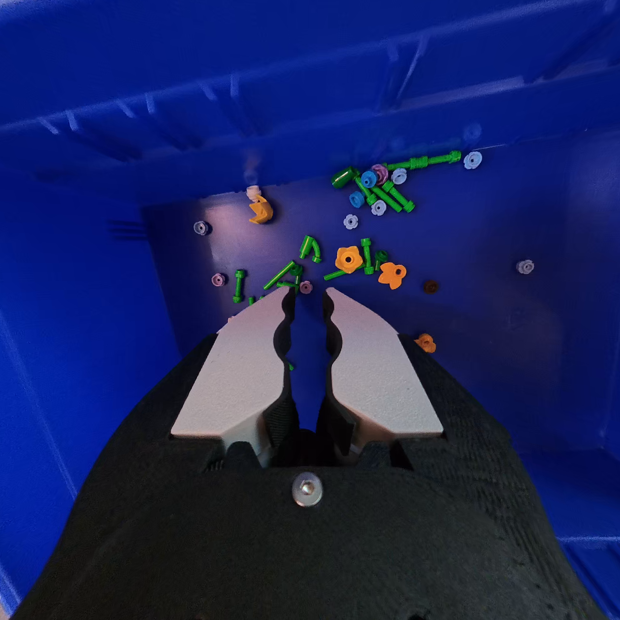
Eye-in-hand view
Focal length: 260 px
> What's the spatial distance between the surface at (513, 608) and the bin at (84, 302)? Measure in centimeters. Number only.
16.0
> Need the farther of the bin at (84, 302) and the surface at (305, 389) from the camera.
surface at (305, 389)
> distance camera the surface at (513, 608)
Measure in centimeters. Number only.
3.7
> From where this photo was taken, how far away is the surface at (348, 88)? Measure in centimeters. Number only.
7.3
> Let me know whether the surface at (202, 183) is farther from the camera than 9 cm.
yes
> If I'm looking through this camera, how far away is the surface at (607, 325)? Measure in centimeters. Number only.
14.4
